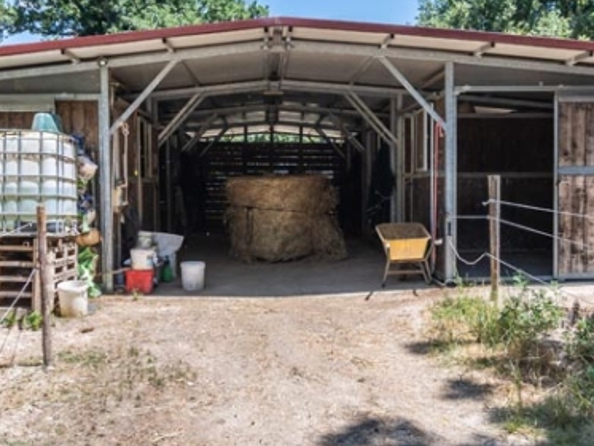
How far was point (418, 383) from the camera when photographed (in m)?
4.31

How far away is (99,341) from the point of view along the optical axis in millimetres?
5677

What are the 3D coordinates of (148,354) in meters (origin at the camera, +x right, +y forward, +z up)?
(-1.10, 5.27, -0.98)

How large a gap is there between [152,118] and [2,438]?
24.3 feet

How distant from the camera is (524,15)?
20.5m

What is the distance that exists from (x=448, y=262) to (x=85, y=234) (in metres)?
3.90

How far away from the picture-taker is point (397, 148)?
10.2 m

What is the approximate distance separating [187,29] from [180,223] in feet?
27.0

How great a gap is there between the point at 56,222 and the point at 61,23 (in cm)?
1744

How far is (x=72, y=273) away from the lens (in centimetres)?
695

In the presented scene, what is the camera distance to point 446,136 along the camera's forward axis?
6.77 m

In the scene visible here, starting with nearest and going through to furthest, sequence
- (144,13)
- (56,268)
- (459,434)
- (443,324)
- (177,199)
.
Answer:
1. (459,434)
2. (443,324)
3. (56,268)
4. (177,199)
5. (144,13)

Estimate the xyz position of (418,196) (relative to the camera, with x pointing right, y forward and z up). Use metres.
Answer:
(1.87, 9.37, 0.41)

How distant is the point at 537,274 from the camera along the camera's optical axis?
25.9 ft

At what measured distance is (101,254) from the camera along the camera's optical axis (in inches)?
303

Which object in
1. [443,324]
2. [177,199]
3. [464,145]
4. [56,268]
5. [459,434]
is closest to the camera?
[459,434]

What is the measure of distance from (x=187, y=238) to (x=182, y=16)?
36.5 ft

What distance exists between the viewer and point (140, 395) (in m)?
4.42

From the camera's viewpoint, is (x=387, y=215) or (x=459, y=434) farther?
(x=387, y=215)

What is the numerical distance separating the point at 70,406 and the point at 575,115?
566 cm

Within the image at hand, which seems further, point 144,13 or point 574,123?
point 144,13

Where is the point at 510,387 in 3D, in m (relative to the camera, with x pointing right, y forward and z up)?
(1.39, 4.00, -1.06)

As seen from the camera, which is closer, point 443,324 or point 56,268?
point 443,324
